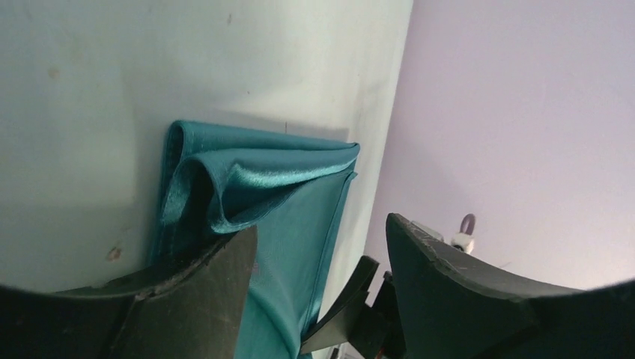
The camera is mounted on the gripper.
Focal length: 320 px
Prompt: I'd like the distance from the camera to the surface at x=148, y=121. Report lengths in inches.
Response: 3in.

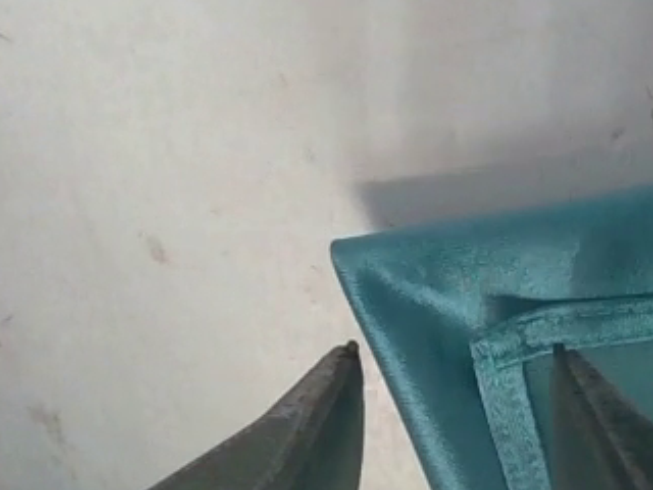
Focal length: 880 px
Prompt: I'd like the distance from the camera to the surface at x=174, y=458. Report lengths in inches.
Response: 9in.

